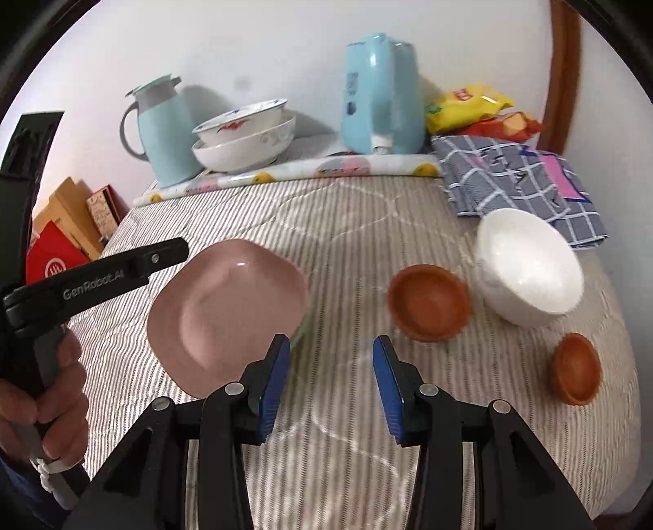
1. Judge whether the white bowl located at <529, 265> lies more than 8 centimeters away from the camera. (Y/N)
Y
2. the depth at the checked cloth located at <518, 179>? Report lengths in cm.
26.3 centimeters from the camera.
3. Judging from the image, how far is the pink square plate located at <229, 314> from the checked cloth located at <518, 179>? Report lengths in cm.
Looks like 40.4 centimeters.
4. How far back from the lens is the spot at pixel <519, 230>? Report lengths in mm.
About 209 millimeters from the camera.
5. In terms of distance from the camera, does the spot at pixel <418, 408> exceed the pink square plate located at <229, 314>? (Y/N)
N
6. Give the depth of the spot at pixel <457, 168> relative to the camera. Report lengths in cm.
Depth: 26.8 centimeters.
